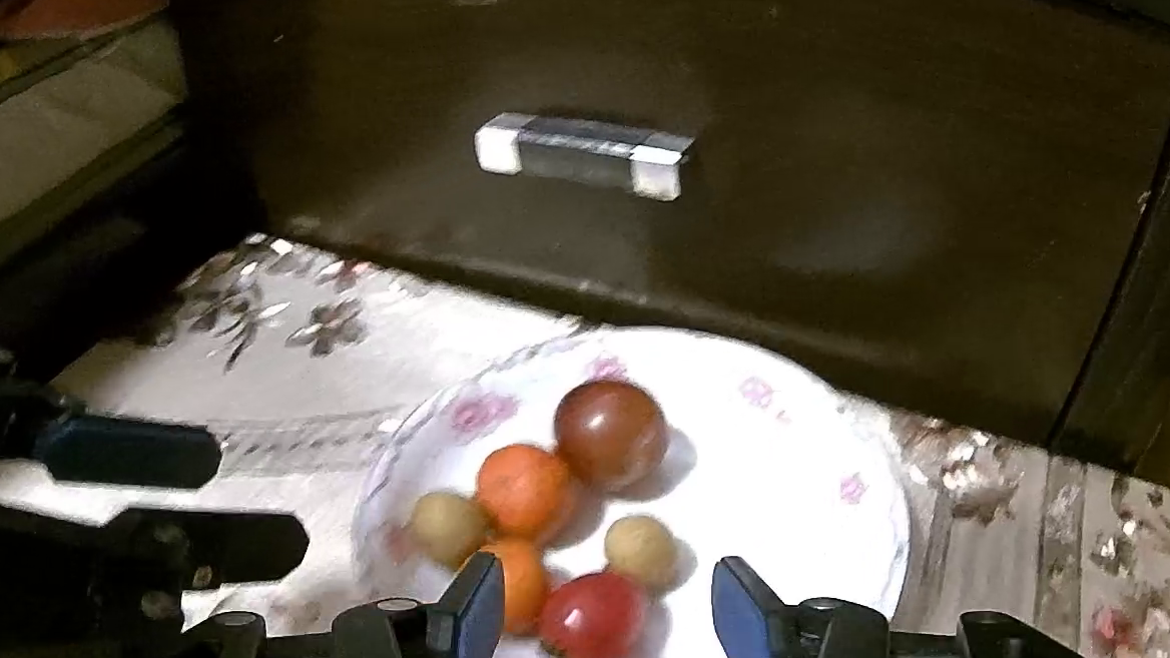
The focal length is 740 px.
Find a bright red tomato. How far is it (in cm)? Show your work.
Location: (592, 619)
Opposite edges: (551, 597), (636, 643)
Size in pixels = √((636 − 551)² + (643 − 597)²) = 97 px
Actual size ≈ 2.9 cm
Depth = focal length × actual size / size in pixels = 740 × 2.9 / 97 = 22.1 cm
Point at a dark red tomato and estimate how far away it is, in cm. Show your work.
Location: (612, 434)
Opposite edges: (574, 387), (647, 479)
Size in pixels = √((647 − 574)² + (479 − 387)²) = 117 px
Actual size ≈ 4.1 cm
Depth = focal length × actual size / size in pixels = 740 × 4.1 / 117 = 25.9 cm
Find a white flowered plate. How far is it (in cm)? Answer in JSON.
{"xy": [810, 449], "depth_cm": 26.7}
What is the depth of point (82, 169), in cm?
33.4
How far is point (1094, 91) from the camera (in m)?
0.20
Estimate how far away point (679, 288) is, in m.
0.33
